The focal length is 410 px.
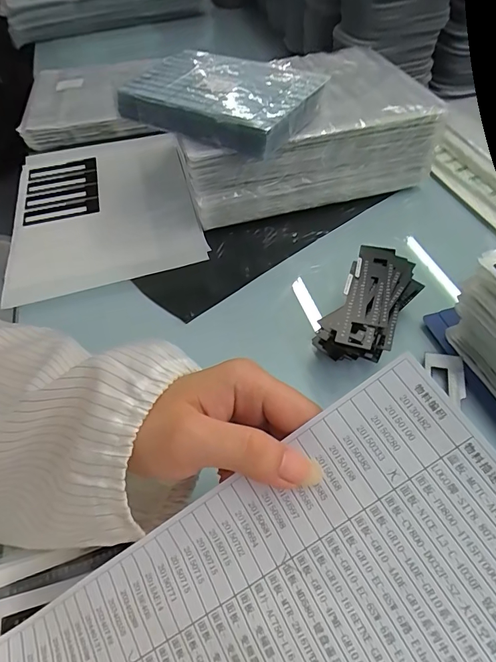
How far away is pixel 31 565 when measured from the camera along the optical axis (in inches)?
9.18

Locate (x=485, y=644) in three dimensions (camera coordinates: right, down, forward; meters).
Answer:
(0.085, 0.112, 0.147)

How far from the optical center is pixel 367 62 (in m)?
0.48

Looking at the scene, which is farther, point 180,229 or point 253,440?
point 180,229

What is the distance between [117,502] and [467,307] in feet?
0.94

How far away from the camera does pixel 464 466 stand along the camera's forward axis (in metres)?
0.16

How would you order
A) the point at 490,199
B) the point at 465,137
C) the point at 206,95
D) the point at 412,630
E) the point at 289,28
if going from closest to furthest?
the point at 412,630
the point at 206,95
the point at 490,199
the point at 465,137
the point at 289,28

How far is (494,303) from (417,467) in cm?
18.4

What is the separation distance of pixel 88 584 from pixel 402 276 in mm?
296

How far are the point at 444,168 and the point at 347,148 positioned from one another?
145mm

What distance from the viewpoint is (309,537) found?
178mm

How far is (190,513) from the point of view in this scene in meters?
0.20

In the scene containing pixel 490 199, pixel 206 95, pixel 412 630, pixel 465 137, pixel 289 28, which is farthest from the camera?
pixel 289 28

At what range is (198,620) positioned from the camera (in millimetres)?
182

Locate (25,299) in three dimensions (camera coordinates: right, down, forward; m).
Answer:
(-0.210, -0.029, 0.389)

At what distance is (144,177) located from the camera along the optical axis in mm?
503

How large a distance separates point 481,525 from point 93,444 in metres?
0.16

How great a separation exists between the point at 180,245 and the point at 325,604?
0.35 m

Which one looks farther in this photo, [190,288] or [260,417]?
[190,288]

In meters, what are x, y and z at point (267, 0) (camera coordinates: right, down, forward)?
(0.038, -0.666, 0.831)

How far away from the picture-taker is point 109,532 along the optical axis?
0.20m

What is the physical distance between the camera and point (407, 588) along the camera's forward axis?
6.32 inches
